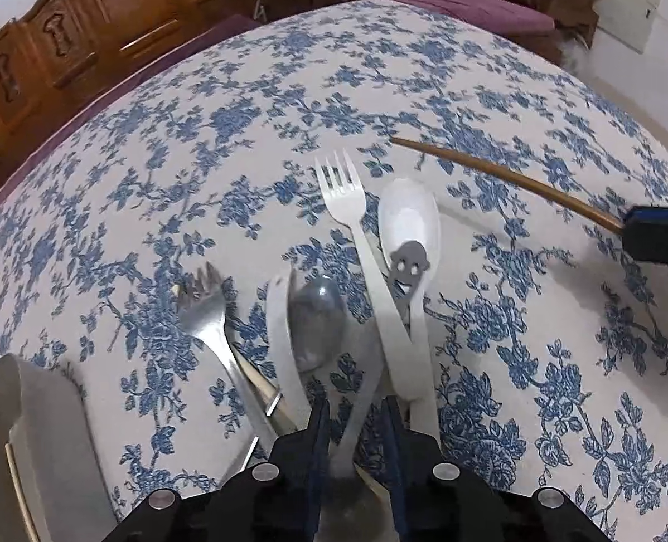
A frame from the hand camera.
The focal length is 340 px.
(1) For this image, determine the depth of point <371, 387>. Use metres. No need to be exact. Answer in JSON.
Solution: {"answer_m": 0.15}
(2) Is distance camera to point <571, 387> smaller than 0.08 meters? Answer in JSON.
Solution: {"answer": false}
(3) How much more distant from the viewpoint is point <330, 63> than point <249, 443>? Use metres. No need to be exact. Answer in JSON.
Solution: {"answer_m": 0.18}
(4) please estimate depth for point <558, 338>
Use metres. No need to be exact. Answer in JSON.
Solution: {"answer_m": 0.15}
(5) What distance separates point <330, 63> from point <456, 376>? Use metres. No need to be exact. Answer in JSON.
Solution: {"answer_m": 0.33}
